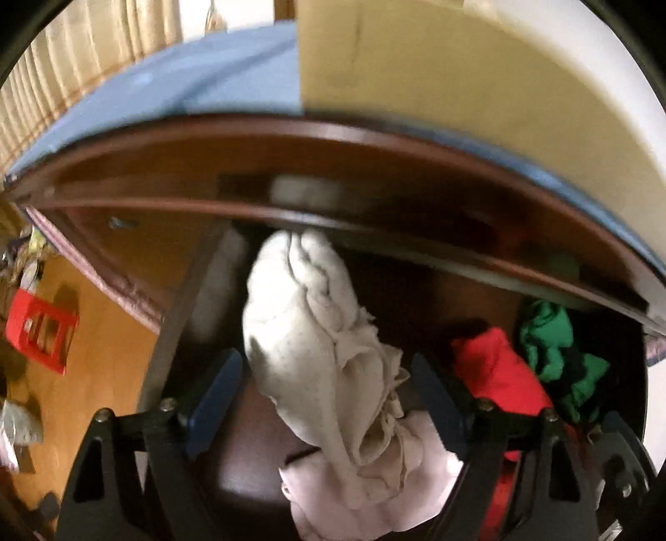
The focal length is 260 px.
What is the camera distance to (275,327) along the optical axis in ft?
0.44

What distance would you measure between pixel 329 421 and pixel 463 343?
0.11 metres

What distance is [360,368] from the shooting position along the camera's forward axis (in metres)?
0.12

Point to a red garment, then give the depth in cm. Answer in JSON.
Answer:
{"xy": [495, 366], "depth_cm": 13.8}

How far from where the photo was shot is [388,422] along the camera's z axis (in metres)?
0.12

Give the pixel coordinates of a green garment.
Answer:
(549, 341)

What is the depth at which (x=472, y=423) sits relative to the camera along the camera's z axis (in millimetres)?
62

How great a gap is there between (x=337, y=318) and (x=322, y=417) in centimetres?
5.2

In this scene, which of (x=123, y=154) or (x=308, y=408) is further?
(x=308, y=408)

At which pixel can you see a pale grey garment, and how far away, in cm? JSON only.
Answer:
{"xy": [316, 345], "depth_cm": 12.6}

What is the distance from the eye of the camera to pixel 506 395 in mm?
131

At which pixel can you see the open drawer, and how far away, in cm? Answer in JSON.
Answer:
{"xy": [175, 316], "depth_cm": 11.0}

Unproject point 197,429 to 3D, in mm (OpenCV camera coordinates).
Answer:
(-40, 45, 64)

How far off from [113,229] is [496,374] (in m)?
0.42

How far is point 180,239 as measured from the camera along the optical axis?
0.726 ft

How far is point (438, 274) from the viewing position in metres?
0.22

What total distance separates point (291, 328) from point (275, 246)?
0.193ft

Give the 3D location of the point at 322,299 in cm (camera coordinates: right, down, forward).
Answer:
(-0.1, 0.8, 14.0)

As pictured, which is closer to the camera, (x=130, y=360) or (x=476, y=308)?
(x=476, y=308)

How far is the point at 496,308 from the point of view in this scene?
20.8 centimetres

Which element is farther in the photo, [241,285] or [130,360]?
[130,360]
